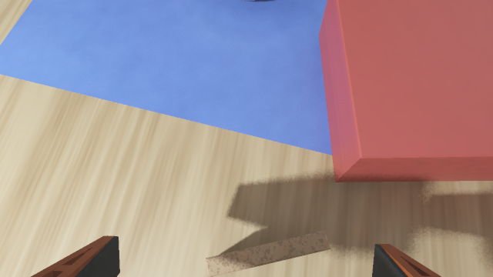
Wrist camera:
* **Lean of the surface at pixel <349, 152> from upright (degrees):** 0
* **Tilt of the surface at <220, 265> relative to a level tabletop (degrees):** 0
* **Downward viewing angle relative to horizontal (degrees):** 68
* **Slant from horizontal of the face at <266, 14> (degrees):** 0
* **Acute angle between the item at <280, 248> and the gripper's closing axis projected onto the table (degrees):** 14
